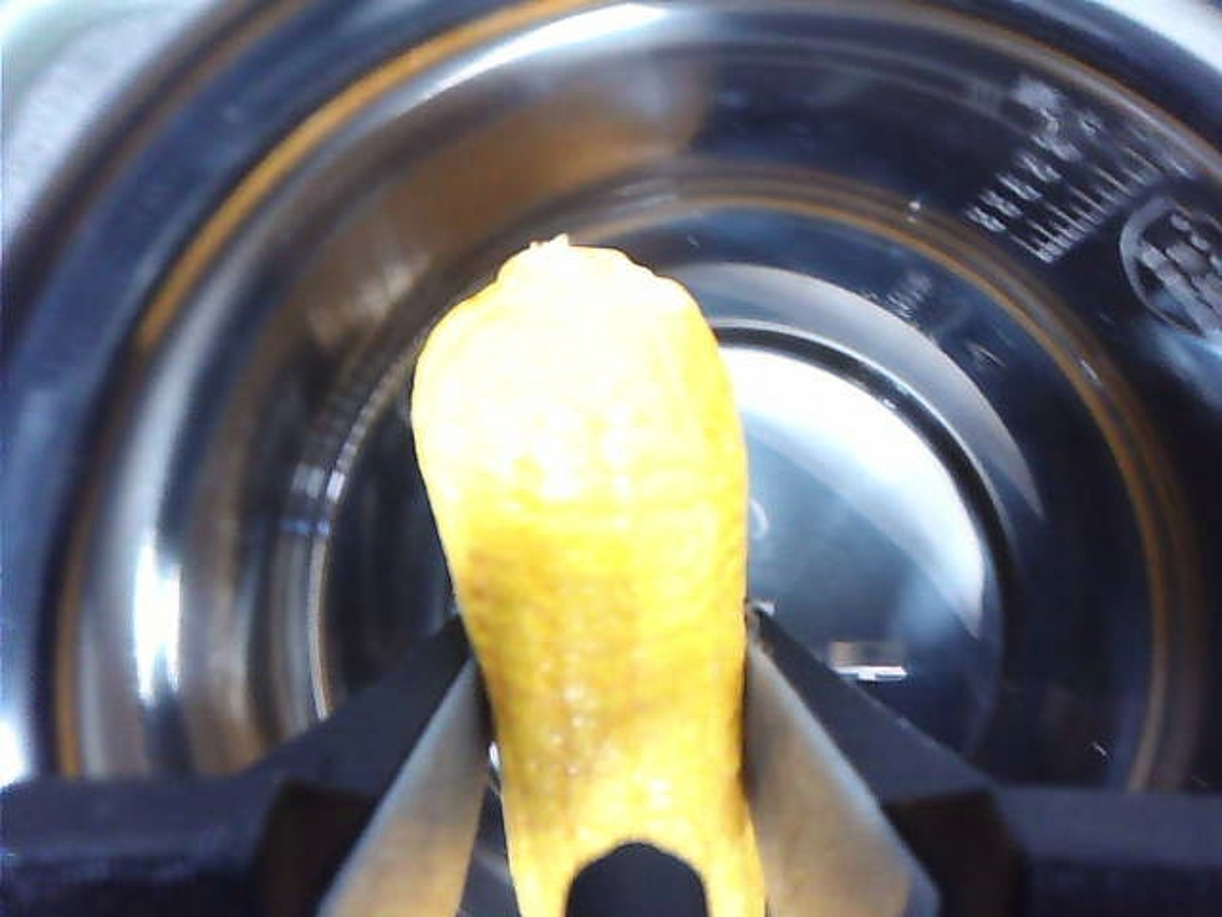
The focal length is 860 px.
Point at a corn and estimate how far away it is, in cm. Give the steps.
Location: (583, 633)
Edges: (463, 621), (746, 557)
Size in pixels = sqrt((746 - 463)^2 + (621 - 557)^2) = 290 px
Real size: about 3.6 cm
Distance from the camera = focal length * real size / size in pixels = 860 * 3.6 / 290 = 10.7 cm
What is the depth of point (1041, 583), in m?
0.20
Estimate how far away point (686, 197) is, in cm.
18.5
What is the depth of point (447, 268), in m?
0.17
